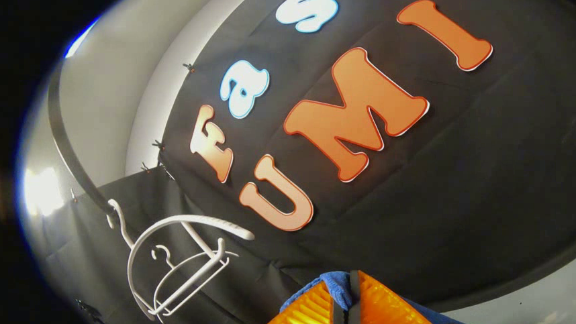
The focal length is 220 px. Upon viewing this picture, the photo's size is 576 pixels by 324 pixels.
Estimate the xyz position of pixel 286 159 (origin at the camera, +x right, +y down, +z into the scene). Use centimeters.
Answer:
(-0.4, -1.1, 75.2)

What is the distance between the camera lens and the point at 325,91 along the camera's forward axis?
24.87 inches

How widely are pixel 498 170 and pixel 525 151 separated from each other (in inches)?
5.24

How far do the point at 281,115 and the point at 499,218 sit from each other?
0.892 m

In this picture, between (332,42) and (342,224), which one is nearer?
(332,42)

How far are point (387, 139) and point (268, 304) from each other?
1.098 meters

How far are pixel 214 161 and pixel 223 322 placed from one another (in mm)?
892

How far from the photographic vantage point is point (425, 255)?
630mm

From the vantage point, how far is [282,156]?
75.6 centimetres

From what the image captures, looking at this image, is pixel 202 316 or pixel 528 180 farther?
pixel 202 316

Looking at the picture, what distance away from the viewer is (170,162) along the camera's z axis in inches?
43.73

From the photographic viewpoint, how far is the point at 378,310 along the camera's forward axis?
0.249 feet

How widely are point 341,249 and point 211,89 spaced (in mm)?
935

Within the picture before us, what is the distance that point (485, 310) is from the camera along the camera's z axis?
1.962 feet

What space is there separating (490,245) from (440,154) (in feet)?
1.695

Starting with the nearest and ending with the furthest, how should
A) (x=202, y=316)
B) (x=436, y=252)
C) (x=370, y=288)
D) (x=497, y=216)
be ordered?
(x=370, y=288), (x=497, y=216), (x=436, y=252), (x=202, y=316)

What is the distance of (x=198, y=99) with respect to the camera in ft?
2.952

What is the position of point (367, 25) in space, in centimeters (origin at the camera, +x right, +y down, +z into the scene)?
(20.6, -49.7, 51.5)

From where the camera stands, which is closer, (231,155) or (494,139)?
(494,139)

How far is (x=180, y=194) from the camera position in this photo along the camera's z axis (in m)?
1.102

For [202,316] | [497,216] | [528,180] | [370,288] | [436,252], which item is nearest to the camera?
[370,288]

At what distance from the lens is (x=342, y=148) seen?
2.126 feet

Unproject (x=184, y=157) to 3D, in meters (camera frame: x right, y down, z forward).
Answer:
(-0.545, -0.039, 1.033)
